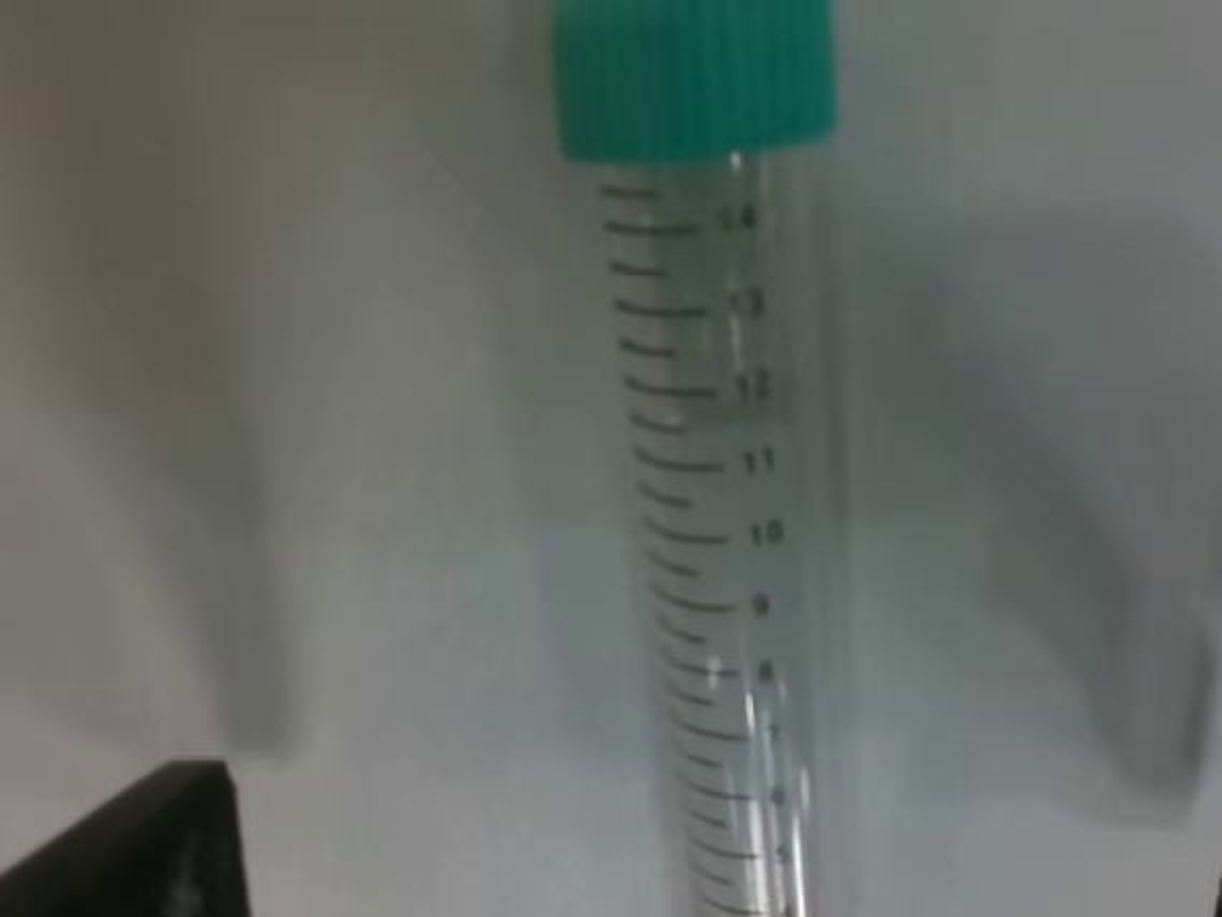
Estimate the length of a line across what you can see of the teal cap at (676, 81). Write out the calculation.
True size ≈ 2.1 cm
Opposite edges: (556, 81), (833, 81)
Size in the image = 833 - 556 = 277 px
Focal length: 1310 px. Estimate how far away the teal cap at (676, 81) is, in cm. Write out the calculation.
Depth = focal length × true size / size in the image = 1310 × 2.1 / 277 = 9.9 cm
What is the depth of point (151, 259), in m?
0.12
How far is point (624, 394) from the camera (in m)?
0.11
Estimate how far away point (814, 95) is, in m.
0.10
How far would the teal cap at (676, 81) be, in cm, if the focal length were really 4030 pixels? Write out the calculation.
Depth = focal length × true size / size in the image = 4030 × 2.1 / 277 = 30.6 cm
